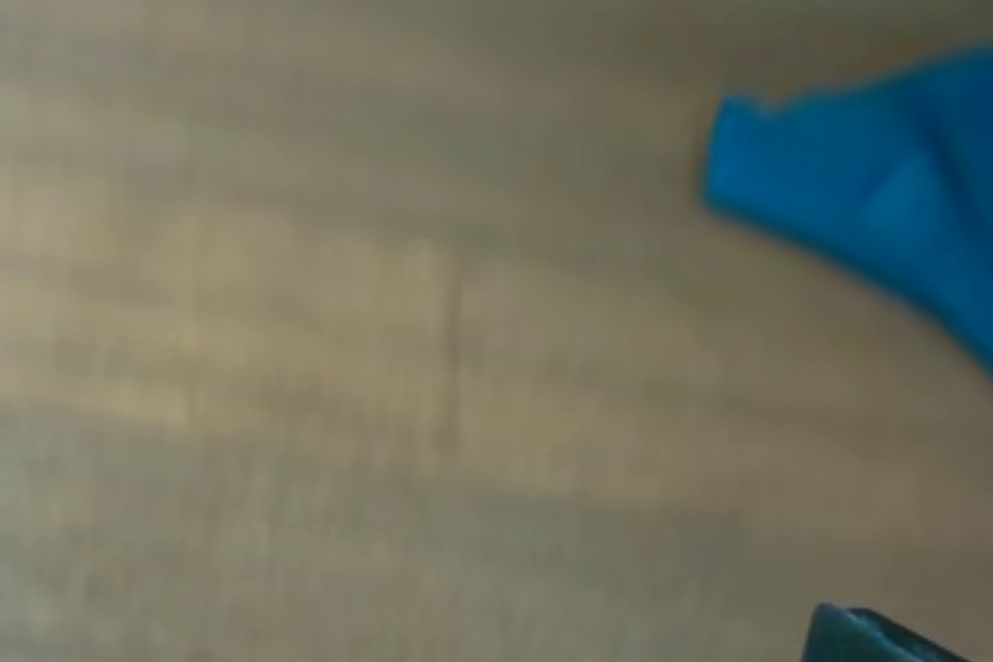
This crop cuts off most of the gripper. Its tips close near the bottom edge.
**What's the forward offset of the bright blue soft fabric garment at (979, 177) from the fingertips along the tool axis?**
Around 34 cm forward.

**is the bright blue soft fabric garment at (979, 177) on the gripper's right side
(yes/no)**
Yes

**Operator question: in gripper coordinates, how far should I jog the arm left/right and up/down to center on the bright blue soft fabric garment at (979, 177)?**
The gripper should go 27 cm right and 6 cm down.

